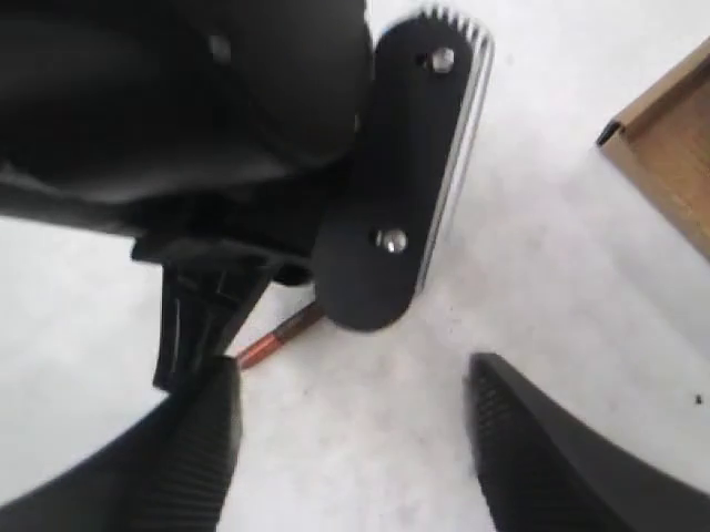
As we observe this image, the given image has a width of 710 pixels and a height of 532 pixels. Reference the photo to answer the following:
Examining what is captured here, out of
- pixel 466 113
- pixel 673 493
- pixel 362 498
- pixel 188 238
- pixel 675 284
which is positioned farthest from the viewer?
pixel 362 498

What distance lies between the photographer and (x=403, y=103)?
0.117 metres

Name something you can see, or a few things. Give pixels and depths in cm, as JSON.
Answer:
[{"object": "bolt", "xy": [272, 338], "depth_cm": 27.9}, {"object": "cardboard box", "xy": [666, 145], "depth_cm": 24.4}]

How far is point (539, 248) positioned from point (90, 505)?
224 millimetres

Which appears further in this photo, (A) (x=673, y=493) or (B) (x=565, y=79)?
(B) (x=565, y=79)

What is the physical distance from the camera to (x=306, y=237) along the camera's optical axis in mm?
123

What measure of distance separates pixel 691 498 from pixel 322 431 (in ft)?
0.730

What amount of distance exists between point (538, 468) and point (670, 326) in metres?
0.193

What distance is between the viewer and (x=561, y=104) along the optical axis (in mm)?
256

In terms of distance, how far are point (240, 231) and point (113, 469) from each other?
87 mm

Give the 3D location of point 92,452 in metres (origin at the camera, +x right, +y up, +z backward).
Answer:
(-0.144, -0.115, -0.299)

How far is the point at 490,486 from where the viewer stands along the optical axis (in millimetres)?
106

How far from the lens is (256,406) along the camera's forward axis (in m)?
0.280

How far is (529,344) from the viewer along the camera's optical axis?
253 mm

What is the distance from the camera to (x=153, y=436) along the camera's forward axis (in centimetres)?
8.3

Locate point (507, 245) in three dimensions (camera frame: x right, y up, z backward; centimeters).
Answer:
(7.2, -0.2, -25.8)

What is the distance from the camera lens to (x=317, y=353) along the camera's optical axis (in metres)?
0.275

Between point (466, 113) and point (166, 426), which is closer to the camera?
point (166, 426)
